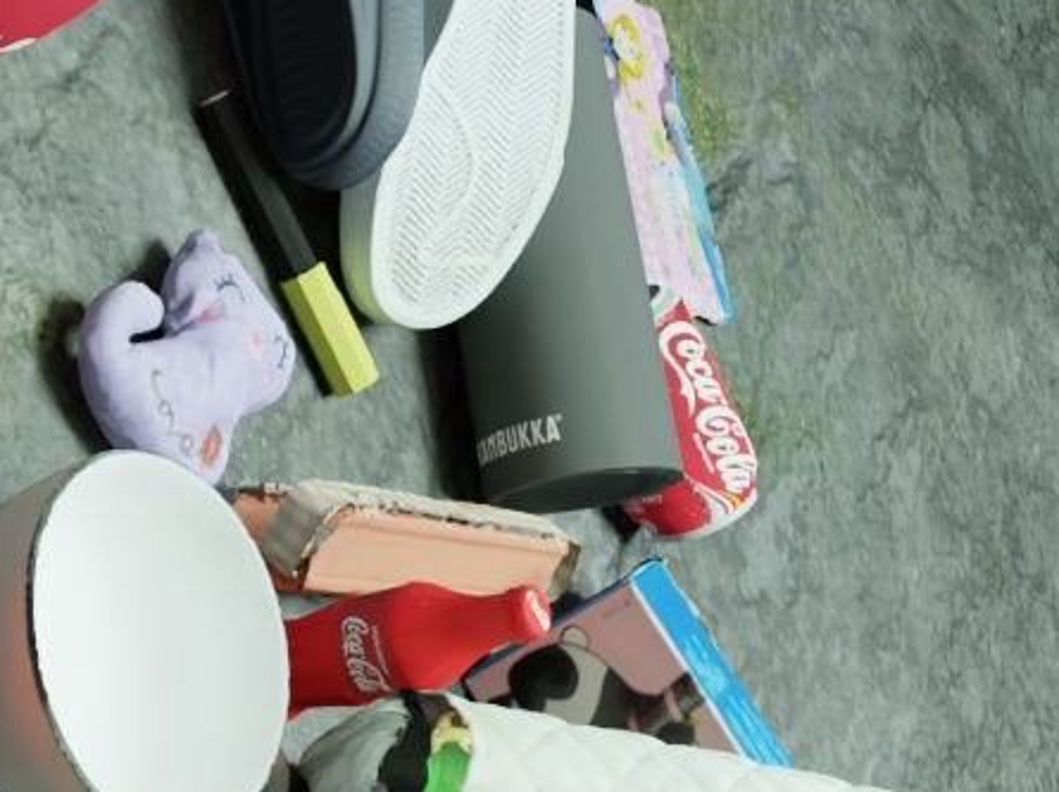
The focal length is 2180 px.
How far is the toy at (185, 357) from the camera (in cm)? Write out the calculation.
Endpoints: (97, 297), (220, 483)
Real size: about 7.6 cm
Size in the image = sqrt((220 - 97)^2 + (483 - 297)^2) = 223 px
Distance from the camera = focal length * real size / size in the image = 2180 * 7.6 / 223 = 74.3 cm
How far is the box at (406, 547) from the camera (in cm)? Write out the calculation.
Endpoints: (234, 510), (580, 549)
Real size: about 13.0 cm
Size in the image = sqrt((580 - 234)^2 + (549 - 510)^2) = 348 px
Distance from the camera = focal length * real size / size in the image = 2180 * 13.0 / 348 = 81.4 cm
